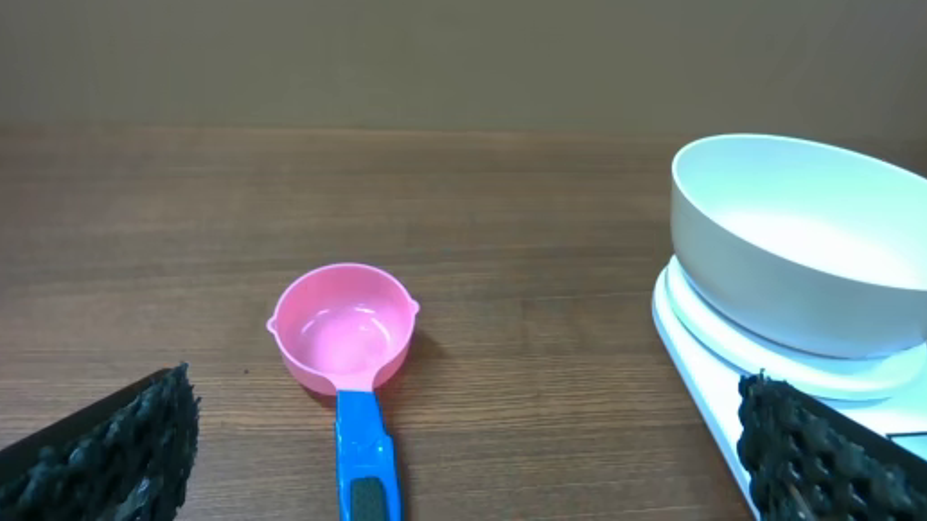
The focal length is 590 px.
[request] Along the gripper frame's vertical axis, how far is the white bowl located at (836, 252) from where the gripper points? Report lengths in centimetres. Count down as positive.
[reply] 12.2
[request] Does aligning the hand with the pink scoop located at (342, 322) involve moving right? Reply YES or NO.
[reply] NO
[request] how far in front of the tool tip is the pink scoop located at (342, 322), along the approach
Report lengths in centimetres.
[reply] 20.5
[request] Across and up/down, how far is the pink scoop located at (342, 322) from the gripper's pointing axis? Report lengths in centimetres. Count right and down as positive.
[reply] (-8.1, 14.3)
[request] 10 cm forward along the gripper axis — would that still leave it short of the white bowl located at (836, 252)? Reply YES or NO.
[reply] YES
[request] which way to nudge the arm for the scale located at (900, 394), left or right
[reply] right
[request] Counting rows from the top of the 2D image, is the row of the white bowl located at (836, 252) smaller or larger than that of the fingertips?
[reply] smaller
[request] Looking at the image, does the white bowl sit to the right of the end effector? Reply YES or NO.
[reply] YES
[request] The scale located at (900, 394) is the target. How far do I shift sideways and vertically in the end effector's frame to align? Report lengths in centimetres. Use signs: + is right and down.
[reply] (22.1, 15.3)
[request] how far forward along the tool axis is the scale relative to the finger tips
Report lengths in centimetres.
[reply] 15.7
